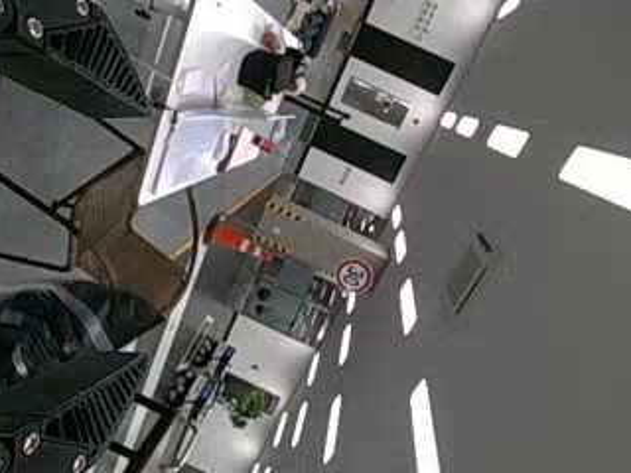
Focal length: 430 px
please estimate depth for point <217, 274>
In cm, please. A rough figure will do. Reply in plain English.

Estimated at 730 centimetres.

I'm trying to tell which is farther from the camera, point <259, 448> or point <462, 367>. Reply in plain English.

That would be point <259, 448>.

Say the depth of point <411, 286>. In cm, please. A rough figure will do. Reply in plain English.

587 centimetres.

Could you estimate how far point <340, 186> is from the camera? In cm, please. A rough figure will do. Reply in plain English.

About 894 centimetres from the camera.

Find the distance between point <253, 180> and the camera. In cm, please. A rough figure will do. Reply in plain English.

Maybe 654 centimetres.

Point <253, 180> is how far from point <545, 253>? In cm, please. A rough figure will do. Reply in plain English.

Straight line: 443 centimetres.

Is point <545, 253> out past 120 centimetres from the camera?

Yes

